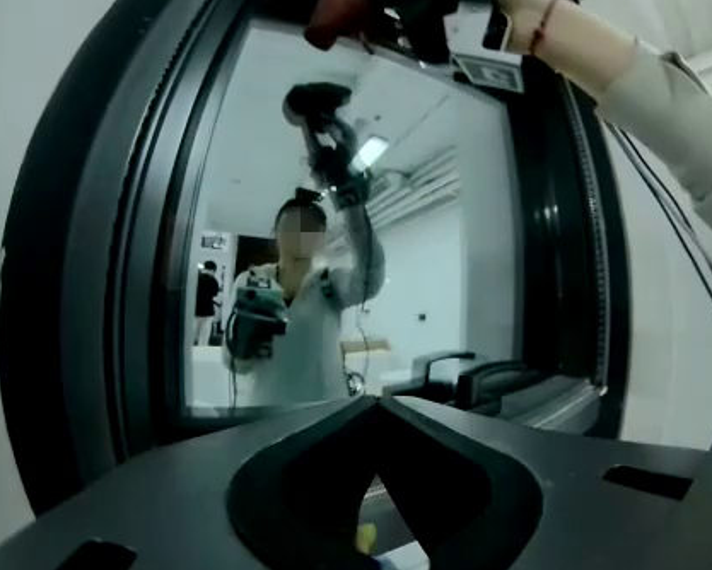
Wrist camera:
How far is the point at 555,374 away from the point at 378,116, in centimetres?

232.9 centimetres.

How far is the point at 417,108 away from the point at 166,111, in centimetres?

228.8 centimetres.

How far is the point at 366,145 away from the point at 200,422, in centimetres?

225.3 centimetres.

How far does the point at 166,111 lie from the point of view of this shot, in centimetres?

15.0 centimetres.

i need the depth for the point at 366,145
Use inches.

80.1 inches.

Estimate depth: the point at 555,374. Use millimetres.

432 millimetres.

